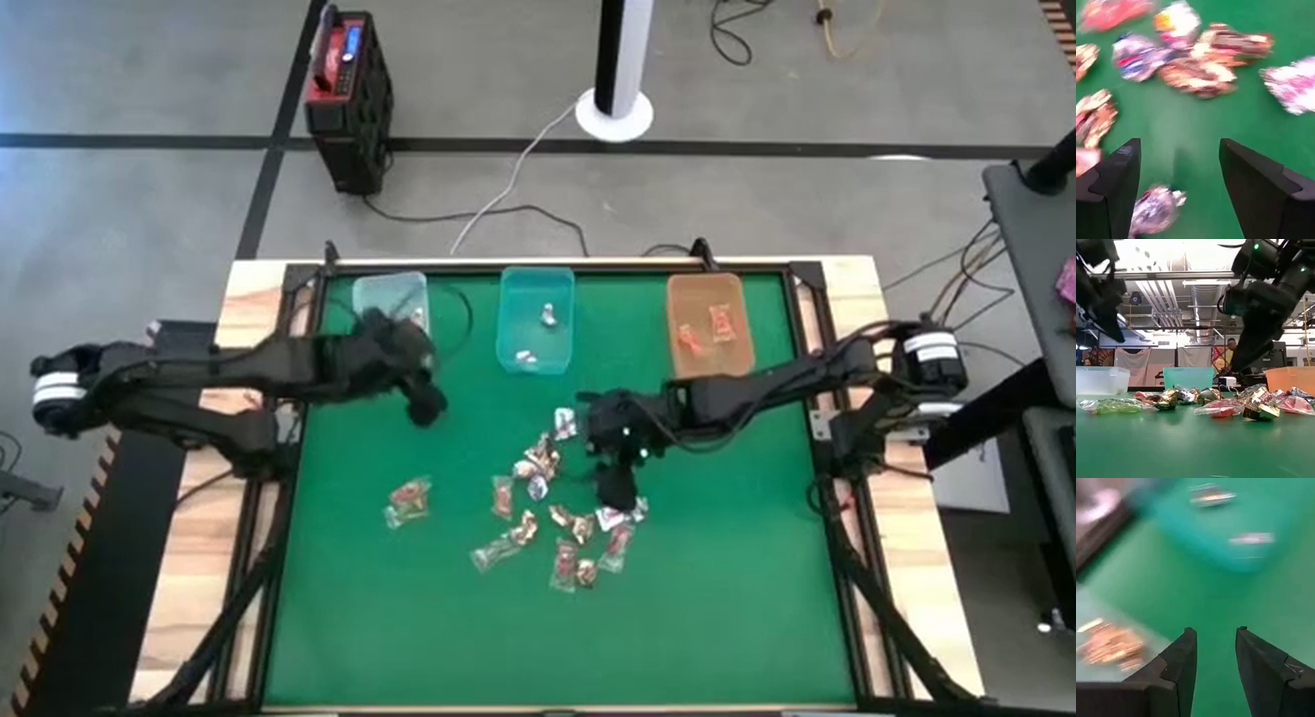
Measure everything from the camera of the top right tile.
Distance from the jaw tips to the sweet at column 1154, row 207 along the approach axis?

1.7 centimeters

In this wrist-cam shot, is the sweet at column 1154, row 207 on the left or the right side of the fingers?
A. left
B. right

A.

